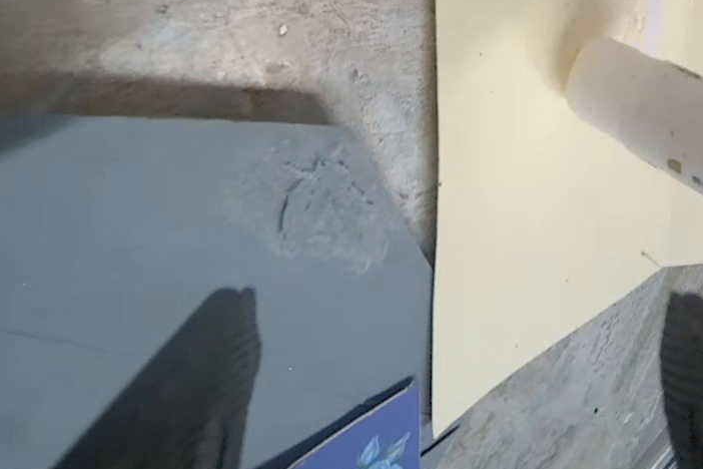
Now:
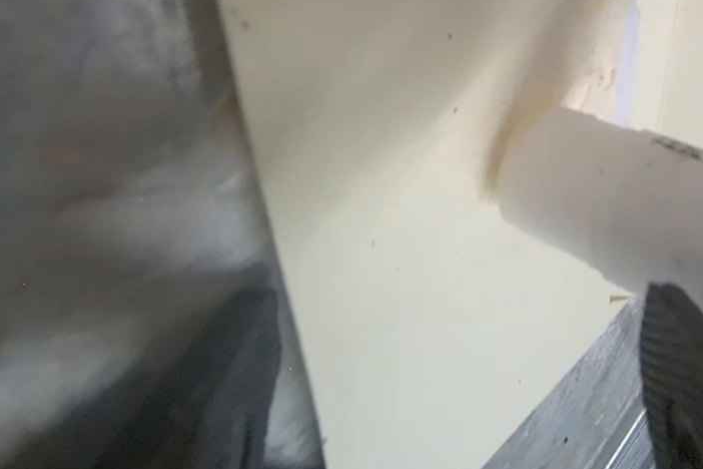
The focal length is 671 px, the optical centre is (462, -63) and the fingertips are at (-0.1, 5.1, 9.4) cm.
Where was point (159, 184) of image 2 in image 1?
out of view
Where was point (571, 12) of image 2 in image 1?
out of view
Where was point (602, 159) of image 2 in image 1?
[633, 68]
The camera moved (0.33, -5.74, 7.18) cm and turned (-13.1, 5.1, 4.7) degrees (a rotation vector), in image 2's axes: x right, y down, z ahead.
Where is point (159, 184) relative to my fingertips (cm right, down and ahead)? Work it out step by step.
Match in image 1: out of view, so can't triangulate
Depth by eye ≈ 7.9 cm
Right of the camera ≈ -3.5 cm
Down from the camera ≈ 2.7 cm
Offset = (right, down, depth) - fingertips = (-3.5, 2.7, 7.9) - (-0.1, 5.1, 9.4) = (-3.4, -2.4, -1.5) cm
Is that point where the fingertips would close? no
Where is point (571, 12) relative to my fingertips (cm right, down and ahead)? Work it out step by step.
Match in image 1: out of view, so can't triangulate
Depth by eye ≈ 13.0 cm
Right of the camera = (x - centre x) · depth / focal length = (571 - 462) · 13.0 / 671 = 2.1 cm
Down from the camera = (y - centre y) · depth / focal length = (12 - (-63)) · 13.0 / 671 = 1.5 cm
Offset = (right, down, depth) - fingertips = (2.1, 1.5, 13.0) - (-0.1, 5.1, 9.4) = (2.2, -3.6, 3.6) cm
Is that point where the fingertips would close? no
